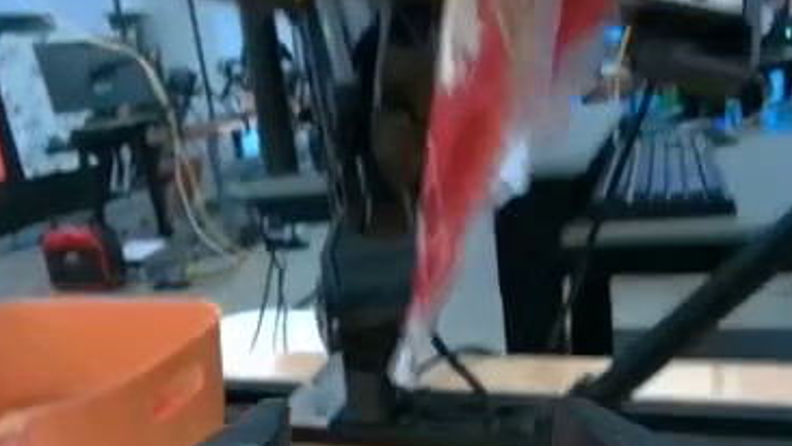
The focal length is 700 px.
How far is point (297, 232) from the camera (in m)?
1.00
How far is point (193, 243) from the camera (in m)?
4.38
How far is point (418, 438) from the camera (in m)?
0.52
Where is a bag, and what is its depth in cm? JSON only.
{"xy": [85, 260], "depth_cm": 422.6}
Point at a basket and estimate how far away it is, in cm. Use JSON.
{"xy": [113, 405], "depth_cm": 43.4}
